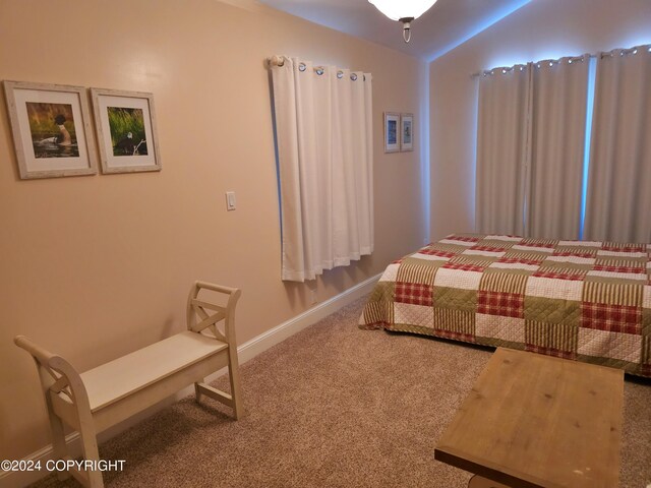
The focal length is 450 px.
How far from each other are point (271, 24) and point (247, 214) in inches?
49.6

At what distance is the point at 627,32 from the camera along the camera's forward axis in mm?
3930

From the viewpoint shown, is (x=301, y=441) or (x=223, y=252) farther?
(x=223, y=252)

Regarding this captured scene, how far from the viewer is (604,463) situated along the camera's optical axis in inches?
48.2

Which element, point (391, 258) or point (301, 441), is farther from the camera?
point (391, 258)

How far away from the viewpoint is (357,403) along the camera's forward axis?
2395 millimetres

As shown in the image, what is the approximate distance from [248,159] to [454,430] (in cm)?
208

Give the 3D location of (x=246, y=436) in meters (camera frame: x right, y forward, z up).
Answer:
(-0.38, 2.15, -0.93)

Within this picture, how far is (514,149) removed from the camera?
451 cm

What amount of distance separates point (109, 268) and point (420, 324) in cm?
204

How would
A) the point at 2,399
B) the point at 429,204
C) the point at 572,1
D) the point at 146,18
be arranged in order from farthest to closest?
the point at 429,204
the point at 572,1
the point at 146,18
the point at 2,399

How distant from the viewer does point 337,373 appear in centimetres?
273

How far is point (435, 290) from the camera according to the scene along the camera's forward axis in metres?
3.04

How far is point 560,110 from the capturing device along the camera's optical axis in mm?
4230

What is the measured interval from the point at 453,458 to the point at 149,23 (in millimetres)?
2348

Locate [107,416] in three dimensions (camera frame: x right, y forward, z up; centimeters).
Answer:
(-84, 172, -66)

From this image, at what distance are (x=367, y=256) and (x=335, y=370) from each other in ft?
5.39

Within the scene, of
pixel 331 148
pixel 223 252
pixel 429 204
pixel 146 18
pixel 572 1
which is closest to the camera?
pixel 146 18

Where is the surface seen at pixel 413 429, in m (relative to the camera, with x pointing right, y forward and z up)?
(0.42, 2.14, -0.89)

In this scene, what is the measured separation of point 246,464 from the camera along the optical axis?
77.3 inches

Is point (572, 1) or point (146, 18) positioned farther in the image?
point (572, 1)

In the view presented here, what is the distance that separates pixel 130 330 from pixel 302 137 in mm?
1664

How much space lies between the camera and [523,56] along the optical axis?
4.42 metres
